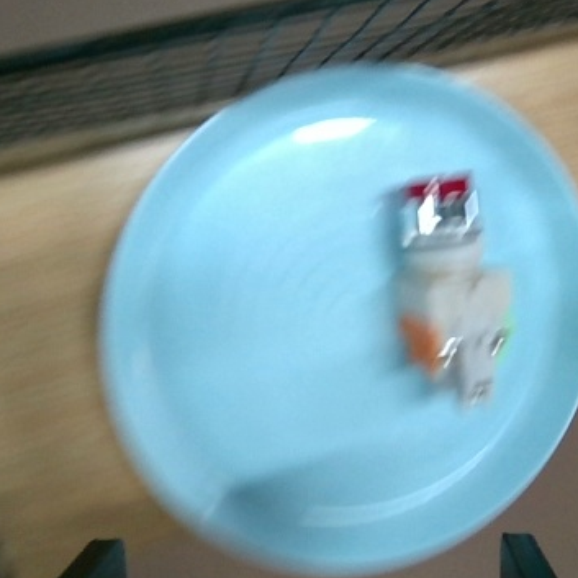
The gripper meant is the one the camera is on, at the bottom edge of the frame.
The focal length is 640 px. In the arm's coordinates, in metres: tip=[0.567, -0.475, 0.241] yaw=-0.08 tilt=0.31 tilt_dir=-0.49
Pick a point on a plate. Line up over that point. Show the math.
Plate: at (277, 418)
Spot straight below the gripper: (270, 434)
Error right in the image ≈ 0.004 m
Error up in the image ≈ 0.006 m
Image right, in the arm's axes = (cos(yaw), sin(yaw)) = (cos(-0.08), sin(-0.08)) = (0.997, -0.080)
Image up, in the arm's axes = (-sin(yaw), cos(yaw)) = (0.080, 0.997)
Move = error right · image right + error up · image up = 0.004 · (0.997, -0.080) + 0.006 · (0.080, 0.997) = (0.004, 0.006) m
New position = tip + move = (0.567, -0.475) + (0.004, 0.006) = (0.571, -0.469) m
Length of the move = √(0.004² + 0.006²) = 0.007 m
Lined up already (within 0.02 m)? 0.007 < 0.02, so yes
